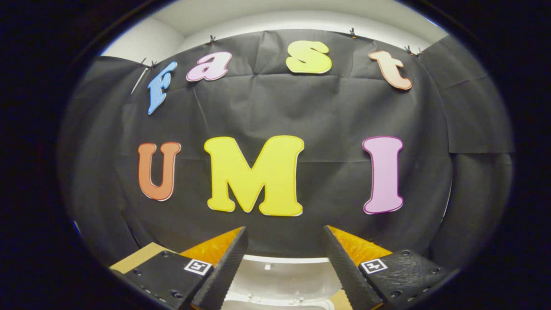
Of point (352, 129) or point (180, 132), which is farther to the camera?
point (180, 132)

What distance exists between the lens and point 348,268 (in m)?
0.060

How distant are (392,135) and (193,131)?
2.439ft

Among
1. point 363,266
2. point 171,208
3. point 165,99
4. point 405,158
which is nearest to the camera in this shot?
point 363,266

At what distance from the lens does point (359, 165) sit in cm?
44.0

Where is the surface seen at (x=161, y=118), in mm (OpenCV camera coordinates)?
(-545, -207, 553)

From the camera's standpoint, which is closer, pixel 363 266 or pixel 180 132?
pixel 363 266

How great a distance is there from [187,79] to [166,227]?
2.621ft

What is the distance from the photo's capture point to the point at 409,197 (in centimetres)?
39.2

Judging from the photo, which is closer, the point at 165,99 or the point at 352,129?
the point at 352,129

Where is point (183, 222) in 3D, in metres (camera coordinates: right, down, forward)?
(-0.396, 0.310, 0.495)

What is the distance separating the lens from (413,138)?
400 millimetres

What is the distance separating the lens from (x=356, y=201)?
426 mm

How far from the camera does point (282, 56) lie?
52.7 cm

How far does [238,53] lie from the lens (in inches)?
21.95

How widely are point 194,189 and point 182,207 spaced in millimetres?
119

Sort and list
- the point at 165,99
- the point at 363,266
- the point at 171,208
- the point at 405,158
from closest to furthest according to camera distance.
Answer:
the point at 363,266, the point at 405,158, the point at 171,208, the point at 165,99

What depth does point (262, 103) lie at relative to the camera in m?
0.509

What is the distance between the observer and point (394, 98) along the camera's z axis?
1.416 feet

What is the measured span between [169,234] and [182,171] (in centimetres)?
37.6

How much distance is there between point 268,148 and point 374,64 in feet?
2.139

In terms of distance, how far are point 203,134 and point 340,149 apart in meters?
0.486

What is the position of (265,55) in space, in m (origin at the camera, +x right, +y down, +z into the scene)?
(-0.054, -0.508, 0.537)
